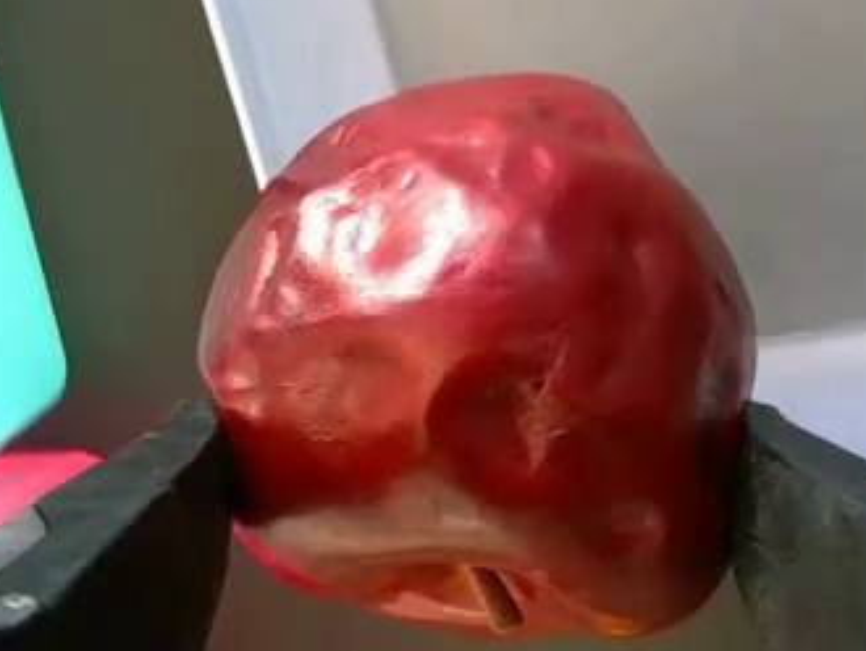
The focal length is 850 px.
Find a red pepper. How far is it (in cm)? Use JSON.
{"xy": [481, 350], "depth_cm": 8.4}
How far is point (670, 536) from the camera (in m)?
0.089
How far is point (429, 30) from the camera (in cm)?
20.2
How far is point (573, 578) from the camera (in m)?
0.088
